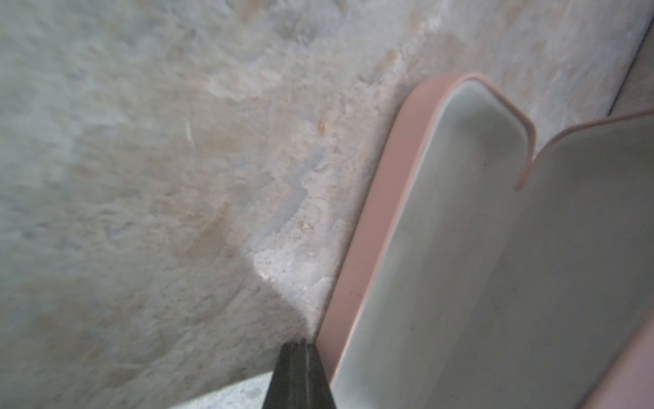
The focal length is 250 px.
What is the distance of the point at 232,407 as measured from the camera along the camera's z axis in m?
0.084

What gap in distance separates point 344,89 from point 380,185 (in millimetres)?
30

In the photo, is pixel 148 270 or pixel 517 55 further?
pixel 517 55

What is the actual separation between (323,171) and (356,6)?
40mm

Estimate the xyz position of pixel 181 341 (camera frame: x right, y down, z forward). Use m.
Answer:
(-0.041, 0.036, 0.066)

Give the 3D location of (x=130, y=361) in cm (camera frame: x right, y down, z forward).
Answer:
(-5.1, 3.8, 6.0)

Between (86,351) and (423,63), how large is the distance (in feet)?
0.384

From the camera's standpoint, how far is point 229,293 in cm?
7.0

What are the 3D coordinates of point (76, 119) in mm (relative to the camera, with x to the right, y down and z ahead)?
(-46, -15, 42)

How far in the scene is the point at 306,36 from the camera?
0.061 metres

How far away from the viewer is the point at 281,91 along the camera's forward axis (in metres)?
0.062

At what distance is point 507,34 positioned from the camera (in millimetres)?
101

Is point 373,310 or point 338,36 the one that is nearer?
point 338,36

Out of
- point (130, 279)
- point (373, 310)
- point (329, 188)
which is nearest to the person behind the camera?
point (130, 279)

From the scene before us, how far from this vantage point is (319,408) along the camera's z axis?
61mm

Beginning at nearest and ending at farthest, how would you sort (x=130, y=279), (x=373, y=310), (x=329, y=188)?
1. (x=130, y=279)
2. (x=329, y=188)
3. (x=373, y=310)

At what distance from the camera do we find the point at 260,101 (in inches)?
2.35

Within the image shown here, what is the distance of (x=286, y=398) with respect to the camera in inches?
2.54

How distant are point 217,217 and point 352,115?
1.81 inches

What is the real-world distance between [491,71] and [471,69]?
1.2 cm

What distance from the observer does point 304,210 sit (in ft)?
0.247

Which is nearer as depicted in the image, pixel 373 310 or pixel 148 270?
pixel 148 270

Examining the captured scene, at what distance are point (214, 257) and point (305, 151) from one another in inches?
1.43
